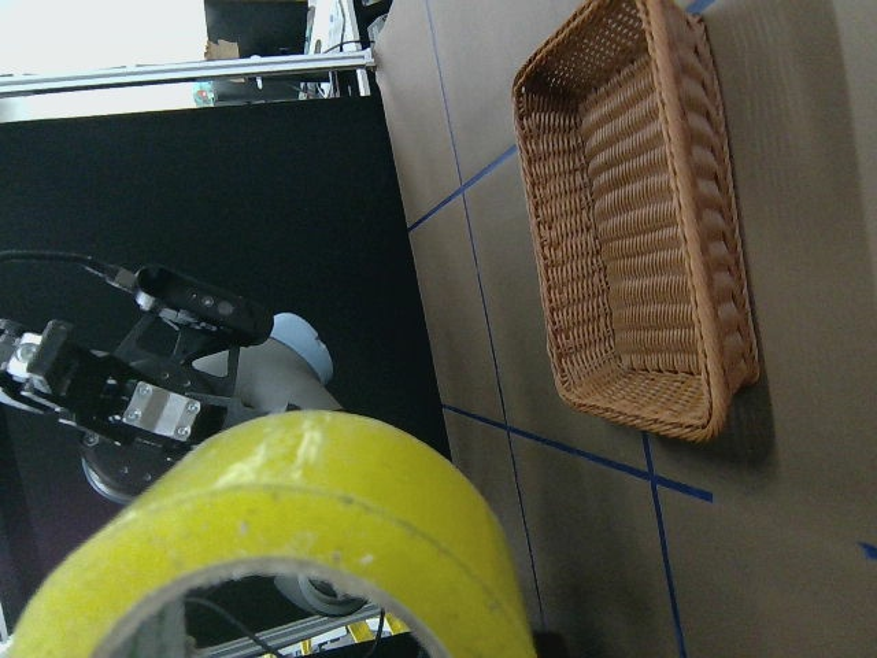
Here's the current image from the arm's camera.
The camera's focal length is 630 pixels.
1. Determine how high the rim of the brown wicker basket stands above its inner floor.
57 millimeters
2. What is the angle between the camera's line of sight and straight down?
75°
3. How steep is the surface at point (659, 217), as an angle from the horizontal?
1°
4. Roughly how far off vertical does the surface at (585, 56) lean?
24°
